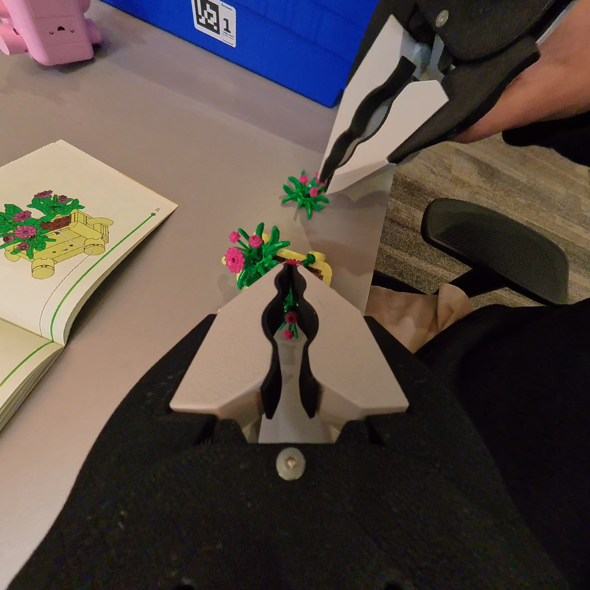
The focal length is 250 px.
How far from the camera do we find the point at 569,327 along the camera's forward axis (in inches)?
7.85

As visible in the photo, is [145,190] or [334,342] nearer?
[334,342]

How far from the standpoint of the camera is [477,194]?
1.306 meters

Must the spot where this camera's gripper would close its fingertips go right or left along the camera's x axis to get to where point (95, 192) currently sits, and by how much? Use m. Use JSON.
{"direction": "left", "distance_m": 0.153}

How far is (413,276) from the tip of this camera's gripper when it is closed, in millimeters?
1058

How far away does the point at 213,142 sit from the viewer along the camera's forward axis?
233mm

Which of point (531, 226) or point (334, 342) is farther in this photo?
point (531, 226)

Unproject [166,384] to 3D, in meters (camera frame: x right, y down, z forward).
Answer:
(-0.036, 0.025, 0.070)

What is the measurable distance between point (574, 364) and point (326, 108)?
32.5 centimetres

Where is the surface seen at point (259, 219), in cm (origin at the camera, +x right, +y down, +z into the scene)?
(-3.3, -6.9, 22.6)

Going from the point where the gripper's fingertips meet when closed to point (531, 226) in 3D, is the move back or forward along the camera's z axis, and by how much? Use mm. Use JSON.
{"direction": "forward", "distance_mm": 1191}

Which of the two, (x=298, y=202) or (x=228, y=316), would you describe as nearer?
(x=228, y=316)

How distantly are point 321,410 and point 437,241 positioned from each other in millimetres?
308

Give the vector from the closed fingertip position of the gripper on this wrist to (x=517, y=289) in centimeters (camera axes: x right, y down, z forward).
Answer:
(29.5, 0.6, 17.5)

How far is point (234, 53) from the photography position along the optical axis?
25.1 centimetres

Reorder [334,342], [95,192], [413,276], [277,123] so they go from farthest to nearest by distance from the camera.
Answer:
1. [413,276]
2. [277,123]
3. [95,192]
4. [334,342]

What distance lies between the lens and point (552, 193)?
4.815ft

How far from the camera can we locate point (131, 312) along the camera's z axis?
0.598 ft

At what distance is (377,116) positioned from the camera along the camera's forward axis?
0.184 m

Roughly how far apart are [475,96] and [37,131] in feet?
0.999

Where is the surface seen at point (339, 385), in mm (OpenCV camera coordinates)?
(12, 26, 70)

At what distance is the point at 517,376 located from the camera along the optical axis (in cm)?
19.9

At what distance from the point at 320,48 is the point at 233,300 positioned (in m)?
0.261

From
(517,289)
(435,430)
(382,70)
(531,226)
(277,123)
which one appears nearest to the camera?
(435,430)

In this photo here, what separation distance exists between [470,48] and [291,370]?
0.214 metres

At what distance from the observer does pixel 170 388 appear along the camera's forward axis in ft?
0.226

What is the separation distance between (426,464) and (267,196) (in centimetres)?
22.9
